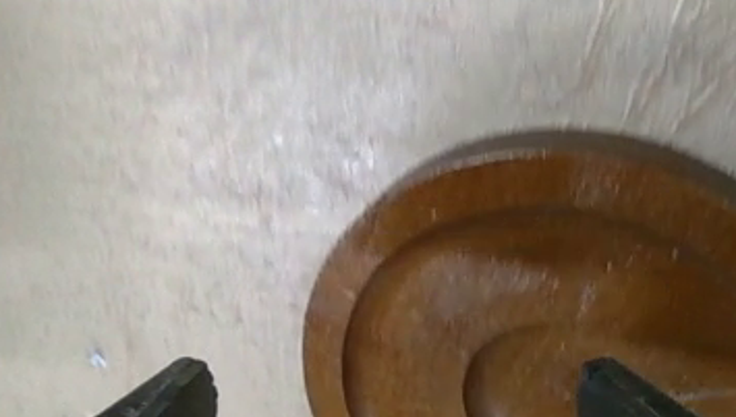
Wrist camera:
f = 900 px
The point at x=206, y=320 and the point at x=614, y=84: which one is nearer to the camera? the point at x=614, y=84
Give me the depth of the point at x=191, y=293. approx. 0.208 m
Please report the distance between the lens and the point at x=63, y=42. approx. 0.193 m
